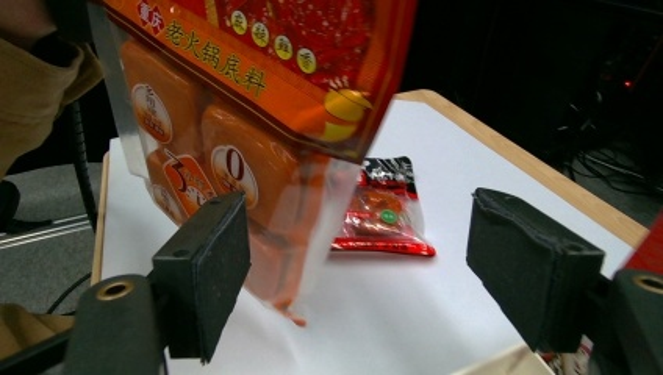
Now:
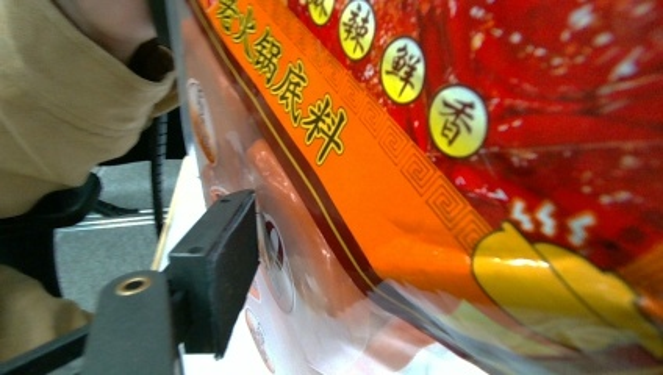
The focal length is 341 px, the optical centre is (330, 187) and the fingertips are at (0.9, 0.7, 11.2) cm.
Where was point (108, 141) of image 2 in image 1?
[25, 130]
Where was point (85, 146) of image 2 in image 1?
[3, 138]
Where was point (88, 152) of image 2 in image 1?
[6, 144]
